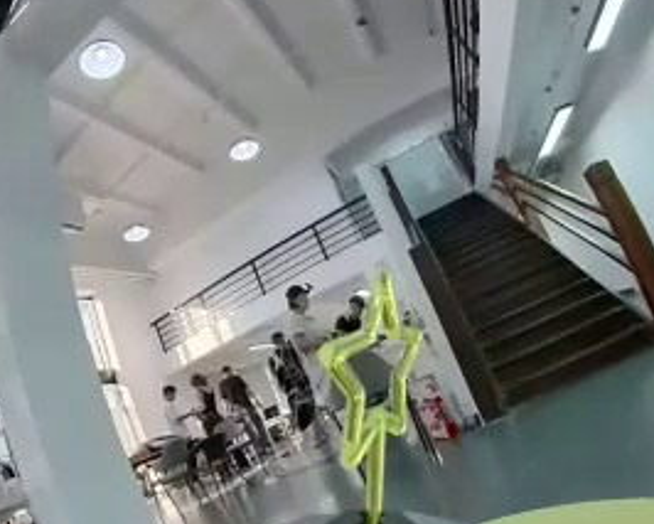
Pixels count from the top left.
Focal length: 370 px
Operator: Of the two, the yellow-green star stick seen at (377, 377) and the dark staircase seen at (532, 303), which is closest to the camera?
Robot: yellow-green star stick
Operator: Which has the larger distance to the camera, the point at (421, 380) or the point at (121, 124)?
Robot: point at (121, 124)
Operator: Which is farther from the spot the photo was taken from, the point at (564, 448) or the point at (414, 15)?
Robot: point at (414, 15)
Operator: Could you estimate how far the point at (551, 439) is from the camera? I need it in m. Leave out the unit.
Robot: 1.39
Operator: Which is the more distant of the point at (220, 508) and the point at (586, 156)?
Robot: point at (586, 156)
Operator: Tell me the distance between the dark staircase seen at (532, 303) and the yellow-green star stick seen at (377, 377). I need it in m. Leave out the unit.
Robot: 1.62
